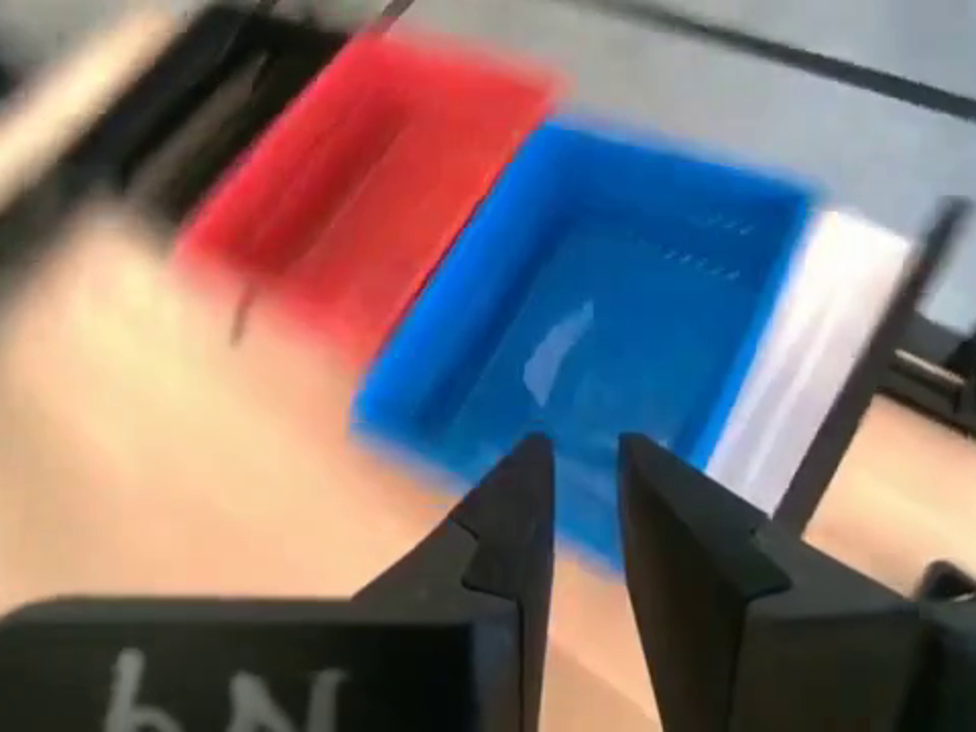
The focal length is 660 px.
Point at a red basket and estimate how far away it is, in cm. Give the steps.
Pixel: (330, 222)
Opposite edges: (275, 298), (452, 50)
Size in pixels = sqrt((452 - 275)**2 + (298 - 50)**2) = 305 px
True size ~ 14.4 cm
Distance = focal length * true size / size in pixels = 660 * 14.4 / 305 = 31.2 cm
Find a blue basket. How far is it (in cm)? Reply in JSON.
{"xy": [578, 336], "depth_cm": 28.8}
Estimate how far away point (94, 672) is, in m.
0.035
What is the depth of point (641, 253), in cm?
29.7
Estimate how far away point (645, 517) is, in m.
0.089
